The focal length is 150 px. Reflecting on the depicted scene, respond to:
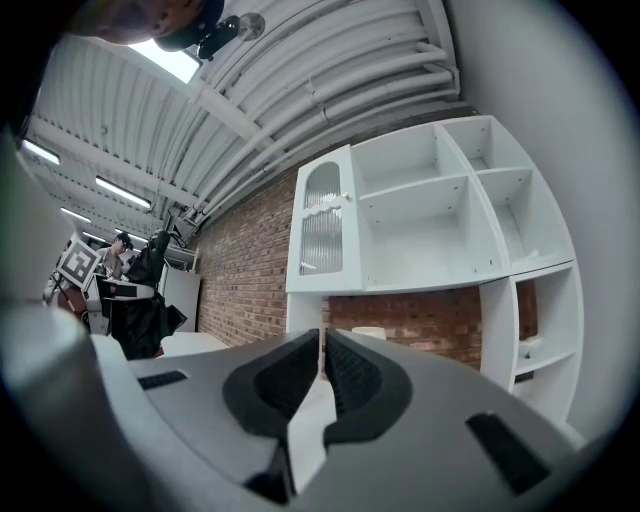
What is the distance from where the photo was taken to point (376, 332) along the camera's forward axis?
1.426 ft

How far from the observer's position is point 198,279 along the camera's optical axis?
6.225 feet

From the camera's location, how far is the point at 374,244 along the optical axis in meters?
0.68

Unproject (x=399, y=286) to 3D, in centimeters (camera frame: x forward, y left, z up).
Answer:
(38.3, -20.9, -8.5)

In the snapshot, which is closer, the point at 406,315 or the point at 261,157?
the point at 406,315

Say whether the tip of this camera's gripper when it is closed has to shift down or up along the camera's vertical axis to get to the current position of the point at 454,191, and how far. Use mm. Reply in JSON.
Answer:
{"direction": "up", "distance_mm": 281}

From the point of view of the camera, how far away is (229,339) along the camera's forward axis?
1248 millimetres

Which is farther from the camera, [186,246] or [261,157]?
[186,246]

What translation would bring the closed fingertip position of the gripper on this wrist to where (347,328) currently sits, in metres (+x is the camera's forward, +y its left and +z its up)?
(0.615, -0.133, -0.319)

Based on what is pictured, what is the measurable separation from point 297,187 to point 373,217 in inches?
15.62

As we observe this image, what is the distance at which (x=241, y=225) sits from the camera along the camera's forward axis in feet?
5.46

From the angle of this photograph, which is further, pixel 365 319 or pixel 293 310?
pixel 365 319

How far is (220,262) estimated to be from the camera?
5.732 feet

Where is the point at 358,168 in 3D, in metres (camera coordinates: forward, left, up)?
(0.666, -0.174, 0.422)

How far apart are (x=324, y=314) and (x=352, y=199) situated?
61.5 centimetres

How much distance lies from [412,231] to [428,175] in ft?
1.08

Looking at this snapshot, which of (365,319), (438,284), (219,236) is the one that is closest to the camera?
(438,284)

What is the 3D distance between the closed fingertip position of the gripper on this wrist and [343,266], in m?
0.37

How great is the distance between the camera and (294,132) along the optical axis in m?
1.06

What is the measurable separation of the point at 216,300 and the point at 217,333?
1.282ft

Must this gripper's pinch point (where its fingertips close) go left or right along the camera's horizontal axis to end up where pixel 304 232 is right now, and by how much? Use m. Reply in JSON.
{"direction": "left", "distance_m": 0.067}

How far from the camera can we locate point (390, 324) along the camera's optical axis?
62.5 cm

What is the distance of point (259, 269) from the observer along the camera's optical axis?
1.24 meters

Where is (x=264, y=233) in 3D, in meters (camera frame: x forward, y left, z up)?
(1.338, 0.537, 0.202)

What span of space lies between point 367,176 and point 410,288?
0.66 metres

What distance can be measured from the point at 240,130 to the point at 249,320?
1.82m

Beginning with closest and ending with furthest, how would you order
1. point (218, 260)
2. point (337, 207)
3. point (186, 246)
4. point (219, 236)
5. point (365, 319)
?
point (337, 207), point (365, 319), point (218, 260), point (219, 236), point (186, 246)
